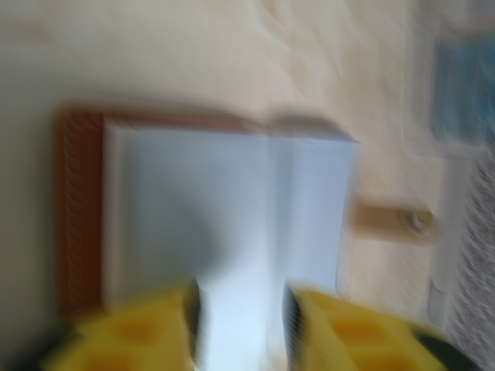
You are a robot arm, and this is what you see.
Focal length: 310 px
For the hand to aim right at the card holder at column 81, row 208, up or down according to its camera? I'd say up.
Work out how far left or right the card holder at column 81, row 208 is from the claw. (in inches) I'd say 1.4 inches left.
